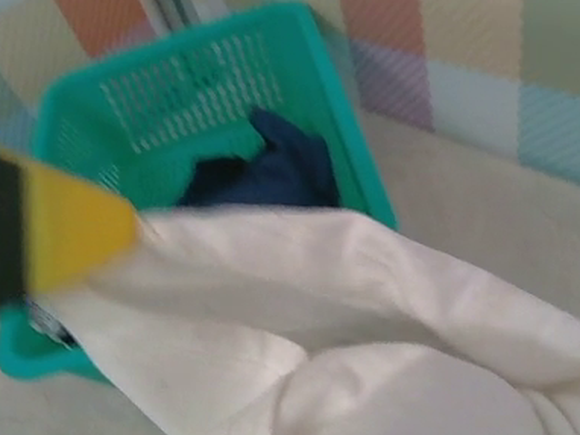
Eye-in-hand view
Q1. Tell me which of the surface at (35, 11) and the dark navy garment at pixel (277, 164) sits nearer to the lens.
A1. The dark navy garment at pixel (277, 164).

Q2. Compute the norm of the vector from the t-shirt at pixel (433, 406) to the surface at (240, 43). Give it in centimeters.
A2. 48.2 cm.

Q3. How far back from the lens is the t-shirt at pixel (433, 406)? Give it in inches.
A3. 7.1 in.

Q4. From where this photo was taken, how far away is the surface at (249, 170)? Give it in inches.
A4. 20.3 in.

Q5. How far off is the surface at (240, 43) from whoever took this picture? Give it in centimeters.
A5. 59.6 cm.

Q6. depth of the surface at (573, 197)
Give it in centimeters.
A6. 46.0 cm.

